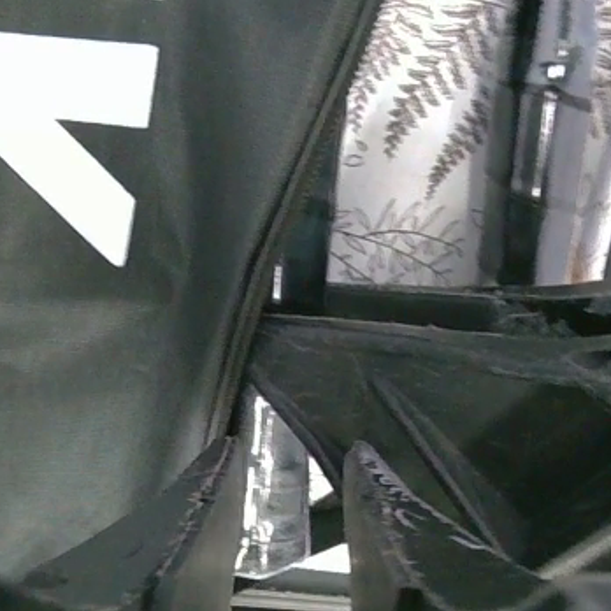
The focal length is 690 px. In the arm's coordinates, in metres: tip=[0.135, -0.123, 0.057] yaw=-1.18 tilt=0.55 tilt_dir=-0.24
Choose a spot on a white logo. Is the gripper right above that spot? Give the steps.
White logo: at (11, 88)
Going straight down, the gripper lands at: (229, 365)
Offset right in the picture ≈ -0.047 m
Offset up in the picture ≈ 0.072 m
Picture right, in the arm's axes = (cos(yaw), sin(yaw)) = (cos(-1.18), sin(-1.18)) = (0.381, -0.925)
Picture up, in the arm's axes = (-sin(yaw), cos(yaw)) = (0.925, 0.381)
Move = offset right × picture right + offset up × picture up = -0.047 × (0.381, -0.925) + 0.072 × (0.925, 0.381) = (0.049, 0.071) m
Target = tip + move = (0.135, -0.123) + (0.049, 0.071) = (0.184, -0.052) m
Distance to move = √(0.049² + 0.071²) = 0.086 m
Lined up (within 0.02 m)? 0.086 ≥ 0.02, so no
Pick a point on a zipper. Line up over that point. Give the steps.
Zipper: at (304, 172)
Going straight down, the gripper lands at: (229, 365)
Offset right in the picture ≈ 0.013 m
Offset up in the picture ≈ 0.055 m
Picture right, in the arm's axes = (cos(yaw), sin(yaw)) = (cos(-1.18), sin(-1.18)) = (0.381, -0.925)
Picture up, in the arm's axes = (-sin(yaw), cos(yaw)) = (0.925, 0.381)
Move = offset right × picture right + offset up × picture up = 0.013 × (0.381, -0.925) + 0.055 × (0.925, 0.381) = (0.056, 0.009) m
Target = tip + move = (0.135, -0.123) + (0.056, 0.009) = (0.191, -0.114) m
Distance to move = √(0.056² + 0.009²) = 0.057 m
Lined up before the move (within 0.02 m)? 0.057 ≥ 0.02, so no
